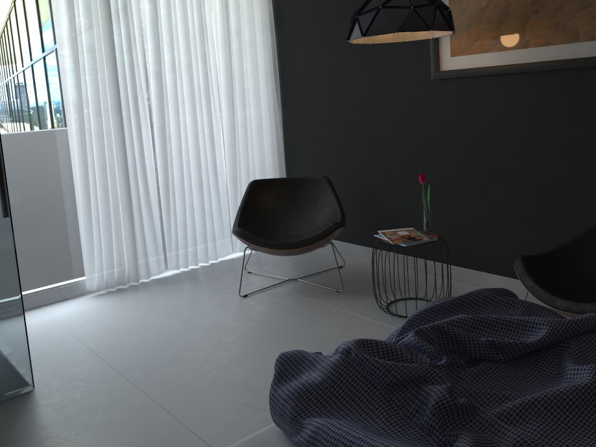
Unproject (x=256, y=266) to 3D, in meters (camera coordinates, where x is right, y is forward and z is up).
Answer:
(-0.32, 4.50, -0.33)

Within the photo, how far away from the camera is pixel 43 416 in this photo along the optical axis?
2.53 meters

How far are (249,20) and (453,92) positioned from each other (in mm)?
1903

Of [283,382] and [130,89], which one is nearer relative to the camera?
[283,382]

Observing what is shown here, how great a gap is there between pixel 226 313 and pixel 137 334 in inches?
21.3

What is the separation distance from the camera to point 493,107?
11.2ft

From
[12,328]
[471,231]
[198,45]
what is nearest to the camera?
[12,328]

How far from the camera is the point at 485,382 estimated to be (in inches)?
59.8

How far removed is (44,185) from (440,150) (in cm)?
267

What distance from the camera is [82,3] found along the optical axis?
3.76 meters

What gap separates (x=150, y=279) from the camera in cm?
434

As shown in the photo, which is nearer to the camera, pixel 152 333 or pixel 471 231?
pixel 152 333

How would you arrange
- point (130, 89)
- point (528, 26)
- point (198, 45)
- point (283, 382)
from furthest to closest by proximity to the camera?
1. point (198, 45)
2. point (130, 89)
3. point (528, 26)
4. point (283, 382)

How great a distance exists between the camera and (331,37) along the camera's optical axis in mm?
4305

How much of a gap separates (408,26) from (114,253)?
260 cm

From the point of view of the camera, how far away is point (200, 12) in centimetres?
426

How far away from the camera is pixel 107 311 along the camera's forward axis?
3740 mm

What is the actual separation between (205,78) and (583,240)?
2.88 metres

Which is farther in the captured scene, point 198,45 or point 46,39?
point 198,45

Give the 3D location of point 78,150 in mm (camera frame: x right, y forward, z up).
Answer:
(-1509, 3882, 502)

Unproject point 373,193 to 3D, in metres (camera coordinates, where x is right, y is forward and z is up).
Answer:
(0.56, 4.30, 0.23)

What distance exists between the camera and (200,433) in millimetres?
2337

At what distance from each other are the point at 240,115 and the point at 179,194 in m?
0.85
